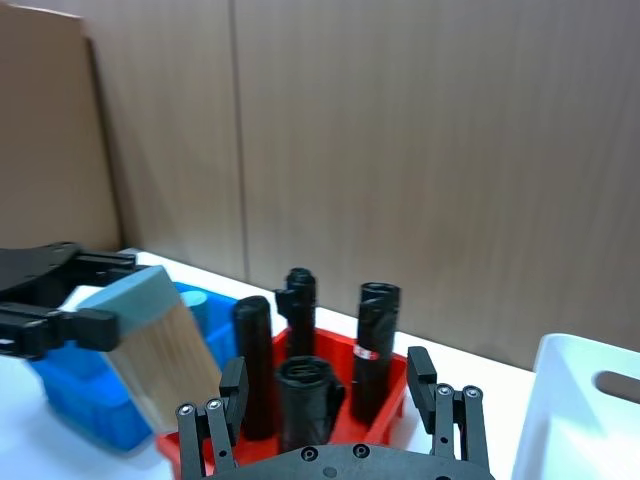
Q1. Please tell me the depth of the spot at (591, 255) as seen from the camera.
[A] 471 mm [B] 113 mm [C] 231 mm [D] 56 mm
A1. [A] 471 mm

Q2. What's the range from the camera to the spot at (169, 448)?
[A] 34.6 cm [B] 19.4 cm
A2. [A] 34.6 cm

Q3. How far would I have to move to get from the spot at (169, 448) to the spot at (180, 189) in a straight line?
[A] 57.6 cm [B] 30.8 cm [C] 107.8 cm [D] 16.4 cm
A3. [A] 57.6 cm

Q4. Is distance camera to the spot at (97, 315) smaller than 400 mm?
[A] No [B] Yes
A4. [B] Yes

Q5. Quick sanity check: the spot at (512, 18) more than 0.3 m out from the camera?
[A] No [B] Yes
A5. [B] Yes

